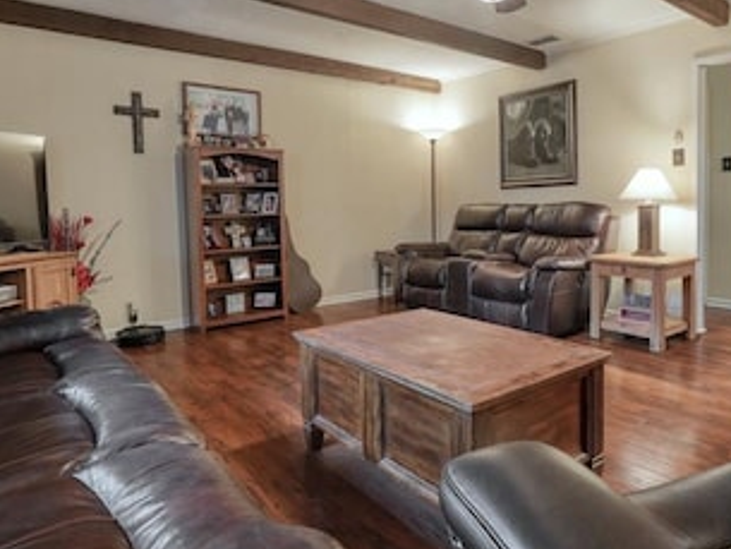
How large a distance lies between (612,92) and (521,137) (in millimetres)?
1011

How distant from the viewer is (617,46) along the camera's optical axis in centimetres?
420

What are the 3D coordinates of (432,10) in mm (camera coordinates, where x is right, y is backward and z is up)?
(507, -3871, 1892)

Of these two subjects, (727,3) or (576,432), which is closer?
(576,432)

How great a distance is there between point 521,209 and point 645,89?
142cm

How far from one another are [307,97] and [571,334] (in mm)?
3126

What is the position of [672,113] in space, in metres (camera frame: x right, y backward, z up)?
(2.33, -3.87, 1.22)

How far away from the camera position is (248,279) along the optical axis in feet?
16.1

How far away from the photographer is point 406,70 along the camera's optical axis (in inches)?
218

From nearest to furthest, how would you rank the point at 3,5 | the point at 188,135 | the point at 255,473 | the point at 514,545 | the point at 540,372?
1. the point at 514,545
2. the point at 540,372
3. the point at 255,473
4. the point at 3,5
5. the point at 188,135

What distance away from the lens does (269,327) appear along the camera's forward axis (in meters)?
4.71

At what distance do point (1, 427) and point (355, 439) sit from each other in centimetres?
103

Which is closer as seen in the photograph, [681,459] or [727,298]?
[681,459]

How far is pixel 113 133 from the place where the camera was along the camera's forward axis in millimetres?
4430

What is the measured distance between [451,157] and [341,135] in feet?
4.09

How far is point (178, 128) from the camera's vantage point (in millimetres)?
4666

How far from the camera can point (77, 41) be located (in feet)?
13.8

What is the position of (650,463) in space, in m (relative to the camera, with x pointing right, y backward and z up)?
(1.08, -2.03, -0.70)

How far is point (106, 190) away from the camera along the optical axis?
445 centimetres

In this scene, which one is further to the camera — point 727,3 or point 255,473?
point 727,3

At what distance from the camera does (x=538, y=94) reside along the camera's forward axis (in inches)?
193

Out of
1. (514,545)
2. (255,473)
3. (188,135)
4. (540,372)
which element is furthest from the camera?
(188,135)

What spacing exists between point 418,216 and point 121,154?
2.86 meters
